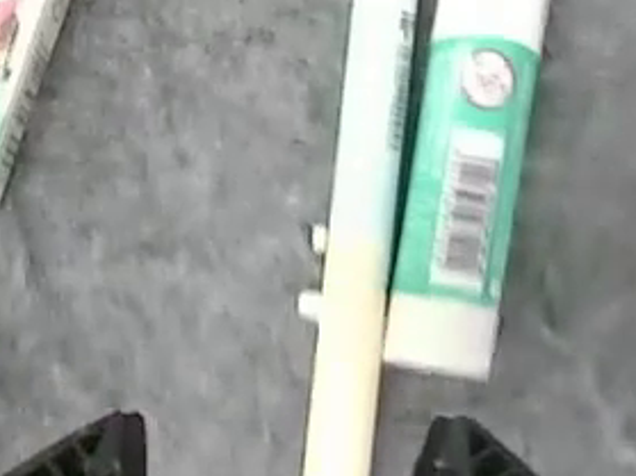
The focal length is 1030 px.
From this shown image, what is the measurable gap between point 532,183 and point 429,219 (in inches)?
0.99

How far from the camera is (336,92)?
20.9 cm

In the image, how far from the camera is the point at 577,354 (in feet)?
0.675

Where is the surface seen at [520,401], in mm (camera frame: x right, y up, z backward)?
(39, -32, -204)

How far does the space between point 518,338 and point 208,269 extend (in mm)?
62

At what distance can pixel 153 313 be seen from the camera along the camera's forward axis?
20.4 centimetres

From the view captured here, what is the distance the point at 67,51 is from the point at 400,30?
67 millimetres

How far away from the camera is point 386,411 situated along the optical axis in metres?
0.204

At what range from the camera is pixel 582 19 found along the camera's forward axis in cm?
21.1

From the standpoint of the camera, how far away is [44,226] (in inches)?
8.05

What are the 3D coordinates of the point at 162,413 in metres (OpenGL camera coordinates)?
(-0.031, -0.035, -0.202)

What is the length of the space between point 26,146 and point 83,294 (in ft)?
0.106

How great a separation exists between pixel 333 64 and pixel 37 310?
0.077m

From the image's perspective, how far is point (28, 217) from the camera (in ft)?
0.671

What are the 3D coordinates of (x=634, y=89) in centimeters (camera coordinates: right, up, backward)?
(6.1, 2.8, -21.0)

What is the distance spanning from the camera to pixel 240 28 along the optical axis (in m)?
0.209

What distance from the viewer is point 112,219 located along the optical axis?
0.205m

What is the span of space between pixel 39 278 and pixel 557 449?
0.107 metres
